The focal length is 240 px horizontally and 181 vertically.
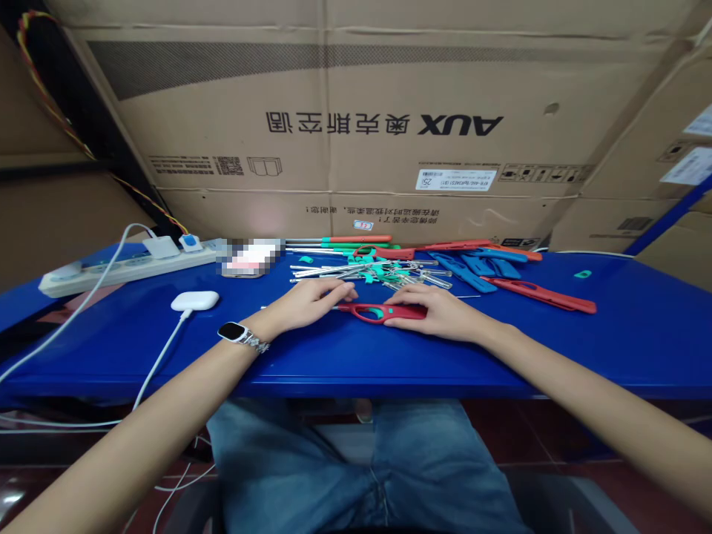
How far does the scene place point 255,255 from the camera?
0.503 m

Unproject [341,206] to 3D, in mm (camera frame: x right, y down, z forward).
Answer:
(-32, -171, 504)

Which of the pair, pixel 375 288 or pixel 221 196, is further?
pixel 221 196

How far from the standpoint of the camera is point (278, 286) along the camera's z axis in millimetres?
428

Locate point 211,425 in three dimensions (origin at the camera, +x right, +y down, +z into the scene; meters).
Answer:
(-0.234, 0.338, 0.383)

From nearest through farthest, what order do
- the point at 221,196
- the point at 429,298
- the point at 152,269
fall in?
the point at 429,298 < the point at 152,269 < the point at 221,196

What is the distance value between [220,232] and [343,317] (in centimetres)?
42.0

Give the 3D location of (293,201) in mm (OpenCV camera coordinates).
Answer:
(-132, -182, 494)

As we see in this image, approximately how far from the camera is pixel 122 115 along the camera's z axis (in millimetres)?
386

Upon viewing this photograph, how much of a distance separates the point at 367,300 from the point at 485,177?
1.236 ft

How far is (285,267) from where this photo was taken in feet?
1.558

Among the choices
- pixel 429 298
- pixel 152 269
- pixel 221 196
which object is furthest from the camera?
pixel 221 196

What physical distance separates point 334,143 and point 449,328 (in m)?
0.431

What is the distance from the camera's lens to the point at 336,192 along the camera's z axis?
482mm

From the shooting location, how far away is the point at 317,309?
0.293m

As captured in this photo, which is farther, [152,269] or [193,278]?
[193,278]

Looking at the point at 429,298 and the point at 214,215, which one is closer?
the point at 429,298

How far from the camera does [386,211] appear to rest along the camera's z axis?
51.4 centimetres

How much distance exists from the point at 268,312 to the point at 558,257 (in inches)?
26.05

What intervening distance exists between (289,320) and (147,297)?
1.296ft

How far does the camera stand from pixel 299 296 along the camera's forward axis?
0.953ft

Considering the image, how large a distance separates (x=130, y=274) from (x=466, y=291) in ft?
1.954

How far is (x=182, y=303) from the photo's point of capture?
1.161 feet
